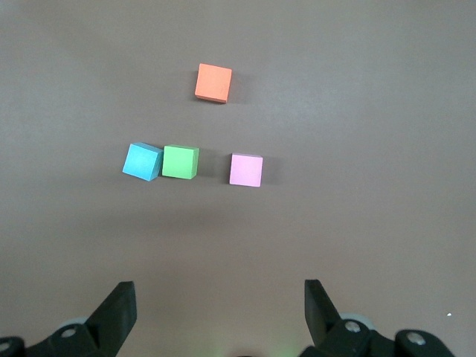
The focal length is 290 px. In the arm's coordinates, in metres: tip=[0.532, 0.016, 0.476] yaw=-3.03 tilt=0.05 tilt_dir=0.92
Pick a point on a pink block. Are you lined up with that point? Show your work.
Pink block: pixel (247, 166)
Going straight down, the gripper lands at: (240, 177)
Gap right in the picture ≈ 0.015 m
Gap up in the picture ≈ 0.019 m
Picture right, in the arm's axes = (cos(yaw), sin(yaw)) = (cos(-3.03), sin(-3.03)) = (-0.994, -0.111)
Picture up, in the arm's axes = (-sin(yaw), cos(yaw)) = (0.111, -0.994)
Move = gap right * picture right + gap up * picture up = 0.015 * (-0.994, -0.111) + 0.019 * (0.111, -0.994) = (-0.013, -0.021) m
Goal = tip + move = (0.532, 0.016) + (-0.013, -0.021) = (0.519, -0.005) m
Length of the move = sqrt((-0.013)^2 + (-0.021)^2) = 0.025 m
Lined up (within 0.02 m)? 0.025 >= 0.02, so no
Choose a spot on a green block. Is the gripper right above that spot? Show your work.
Green block: pixel (181, 159)
Going straight down, the gripper lands at: (240, 177)
Gap right in the picture ≈ -0.117 m
Gap up in the picture ≈ 0.036 m
Picture right, in the arm's axes = (cos(yaw), sin(yaw)) = (cos(-3.03), sin(-3.03)) = (-0.994, -0.111)
Picture up, in the arm's axes = (-sin(yaw), cos(yaw)) = (0.111, -0.994)
Move = gap right * picture right + gap up * picture up = -0.117 * (-0.994, -0.111) + 0.036 * (0.111, -0.994) = (0.120, -0.023) m
Goal = tip + move = (0.532, 0.016) + (0.120, -0.023) = (0.652, -0.007) m
Length of the move = sqrt(0.120^2 + (-0.023)^2) = 0.122 m
Lined up (within 0.02 m)? 0.122 >= 0.02, so no
